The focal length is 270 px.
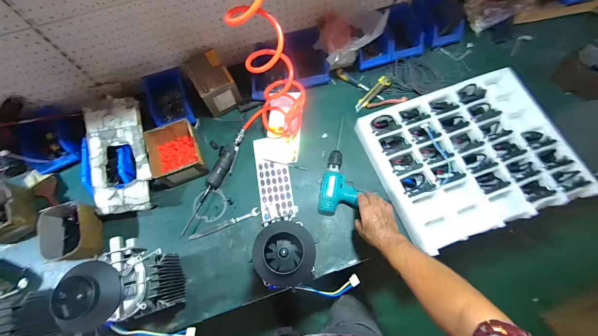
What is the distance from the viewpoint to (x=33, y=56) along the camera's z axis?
717mm

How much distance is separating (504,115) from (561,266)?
1.034 metres

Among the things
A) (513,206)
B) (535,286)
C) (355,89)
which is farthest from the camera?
(535,286)

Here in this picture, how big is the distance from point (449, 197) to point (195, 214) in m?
0.729

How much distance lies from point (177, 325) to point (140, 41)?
793 mm

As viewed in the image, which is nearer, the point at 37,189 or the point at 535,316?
the point at 37,189

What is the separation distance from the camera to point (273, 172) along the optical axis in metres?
0.851

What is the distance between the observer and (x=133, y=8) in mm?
690

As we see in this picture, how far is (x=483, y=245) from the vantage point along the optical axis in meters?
1.668

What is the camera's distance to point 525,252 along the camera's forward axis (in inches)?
58.21

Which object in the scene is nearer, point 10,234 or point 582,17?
point 10,234

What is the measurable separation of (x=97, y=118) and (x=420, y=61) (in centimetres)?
104.8

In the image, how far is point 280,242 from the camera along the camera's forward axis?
0.480m

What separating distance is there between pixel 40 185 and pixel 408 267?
41.52 inches

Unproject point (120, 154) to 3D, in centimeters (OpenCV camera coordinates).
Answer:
(-52.4, -4.1, 80.0)

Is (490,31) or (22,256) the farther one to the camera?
(490,31)

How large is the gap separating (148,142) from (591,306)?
1946 mm

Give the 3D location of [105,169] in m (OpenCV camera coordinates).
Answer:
(-0.555, 0.003, 0.783)

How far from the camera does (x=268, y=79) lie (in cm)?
95.9

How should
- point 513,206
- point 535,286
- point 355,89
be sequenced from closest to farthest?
point 513,206 → point 355,89 → point 535,286

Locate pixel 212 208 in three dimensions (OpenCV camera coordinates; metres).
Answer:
(-0.264, 0.124, 0.828)

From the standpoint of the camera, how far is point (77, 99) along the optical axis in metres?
0.841

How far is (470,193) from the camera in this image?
76.1 centimetres
